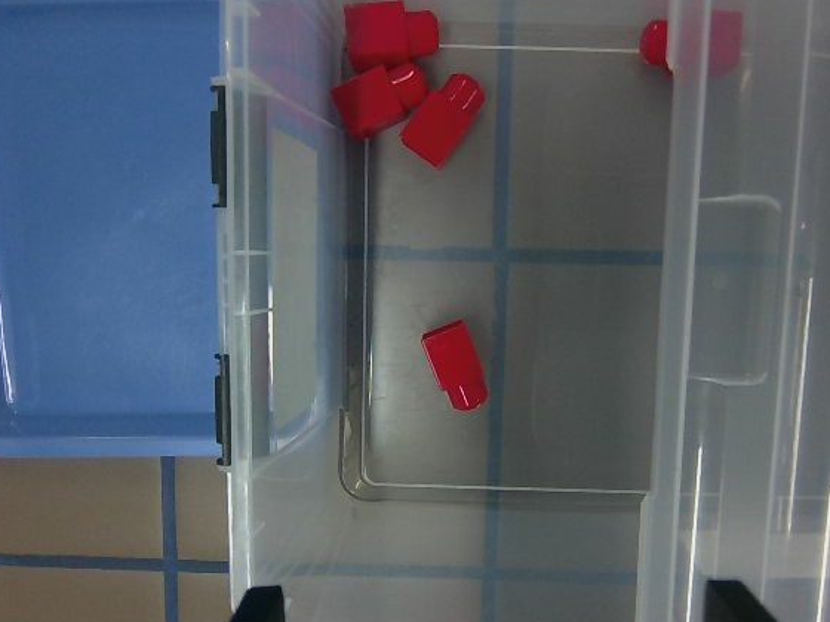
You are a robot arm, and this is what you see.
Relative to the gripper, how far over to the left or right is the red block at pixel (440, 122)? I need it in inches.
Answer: 0.5 in to the left
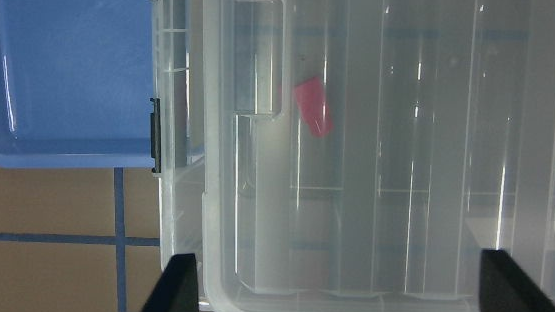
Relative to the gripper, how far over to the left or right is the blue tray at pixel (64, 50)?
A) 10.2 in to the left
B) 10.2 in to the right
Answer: A) 10.2 in to the left
